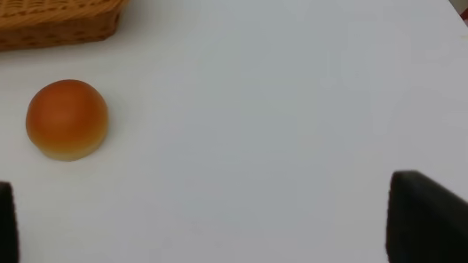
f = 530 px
Question: If an object sitting exactly at the photo's centre swapped places with the orange-tan basket near column 15, row 24, which way would that object move, left or right?
Answer: left

Question: Does the left side of the frame lie nearer to the orange-tan basket near column 15, row 24 than the right side does?
Answer: yes

Question: If one arm comes in from the left edge of the photo and another from the right, which arm is nearer to the red-yellow peach-like fruit near column 67, row 119, right or left?
Answer: left

